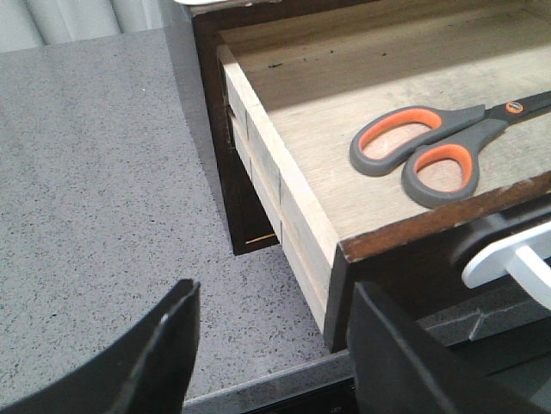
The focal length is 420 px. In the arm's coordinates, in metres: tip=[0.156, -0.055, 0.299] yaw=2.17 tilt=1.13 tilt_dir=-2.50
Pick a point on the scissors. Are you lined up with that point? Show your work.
Scissors: pixel (460, 133)
Where the gripper would land if it went straight down: below the picture
Error right in the picture ≈ 0.116 m
Error up in the picture ≈ 0.162 m
Picture right, in the arm's axes = (cos(yaw), sin(yaw)) = (cos(2.17), sin(2.17)) = (-0.564, 0.826)
Picture up, in the arm's axes = (-sin(yaw), cos(yaw)) = (-0.826, -0.564)
Move = error right × picture right + error up × picture up = 0.116 × (-0.564, 0.826) + 0.162 × (-0.826, -0.564) = (-0.199, 0.004) m
New position = tip + move = (0.156, -0.055) + (-0.199, 0.004) = (-0.043, -0.051) m
Distance to move = √((-0.199)² + 0.004²) = 0.199 m
Lined up (within 0.02 m)? 0.199 ≥ 0.02, so no
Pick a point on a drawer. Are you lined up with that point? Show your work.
Drawer: pixel (308, 78)
Where the gripper would land if it went straight down: below the picture
Error right in the picture ≈ 0.021 m
Error up in the picture ≈ 0.233 m
Picture right, in the arm's axes = (cos(yaw), sin(yaw)) = (cos(2.17), sin(2.17)) = (-0.564, 0.826)
Picture up, in the arm's axes = (-sin(yaw), cos(yaw)) = (-0.826, -0.564)
Move = error right × picture right + error up × picture up = 0.021 × (-0.564, 0.826) + 0.233 × (-0.826, -0.564) = (-0.204, -0.114) m
New position = tip + move = (0.156, -0.055) + (-0.204, -0.114) = (-0.048, -0.169) m
Distance to move = √((-0.204)² + (-0.114)²) = 0.234 m
Lined up (within 0.02 m)? 0.234 ≥ 0.02, so no
